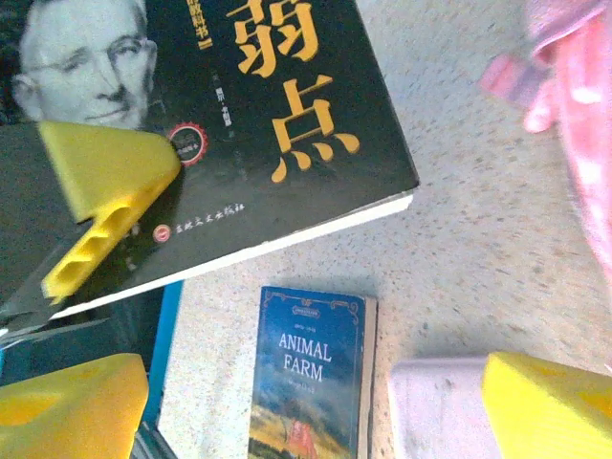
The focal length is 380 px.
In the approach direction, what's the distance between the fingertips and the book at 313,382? 167 mm
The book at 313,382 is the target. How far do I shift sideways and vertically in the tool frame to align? 3 mm right, 189 mm down
